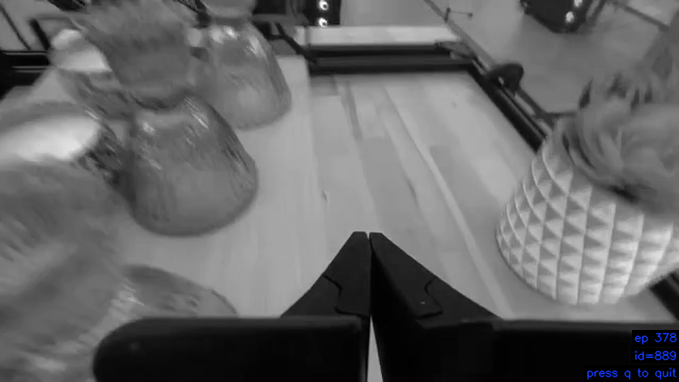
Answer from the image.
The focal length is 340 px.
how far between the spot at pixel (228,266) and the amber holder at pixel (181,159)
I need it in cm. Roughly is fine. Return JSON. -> {"estimate_cm": 5}
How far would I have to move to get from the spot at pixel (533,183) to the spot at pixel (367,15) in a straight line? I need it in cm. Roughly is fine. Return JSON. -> {"estimate_cm": 289}
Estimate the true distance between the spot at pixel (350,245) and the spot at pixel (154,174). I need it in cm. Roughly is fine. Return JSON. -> {"estimate_cm": 11}
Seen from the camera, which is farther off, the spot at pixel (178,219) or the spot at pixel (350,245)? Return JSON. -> {"estimate": "spot at pixel (178,219)"}
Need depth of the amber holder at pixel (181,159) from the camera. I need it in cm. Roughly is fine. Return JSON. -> {"estimate_cm": 15}
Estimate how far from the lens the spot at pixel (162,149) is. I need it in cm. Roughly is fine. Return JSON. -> {"estimate_cm": 15}
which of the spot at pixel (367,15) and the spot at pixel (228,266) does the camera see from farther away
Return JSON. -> {"estimate": "spot at pixel (367,15)"}
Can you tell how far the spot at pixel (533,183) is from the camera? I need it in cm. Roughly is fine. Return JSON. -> {"estimate_cm": 29}
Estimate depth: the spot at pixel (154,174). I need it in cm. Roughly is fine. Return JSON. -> {"estimate_cm": 16}
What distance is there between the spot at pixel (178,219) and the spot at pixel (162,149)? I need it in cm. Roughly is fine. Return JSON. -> {"estimate_cm": 3}
